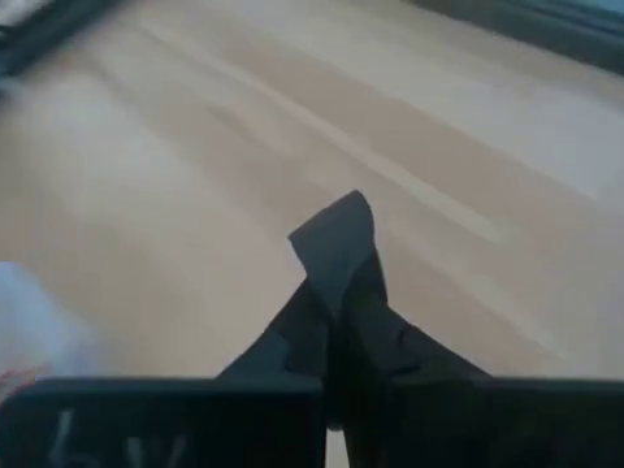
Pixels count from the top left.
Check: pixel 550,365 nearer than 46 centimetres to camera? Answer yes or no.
yes
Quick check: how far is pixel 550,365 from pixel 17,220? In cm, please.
36.7 centimetres
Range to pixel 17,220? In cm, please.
31.2 centimetres
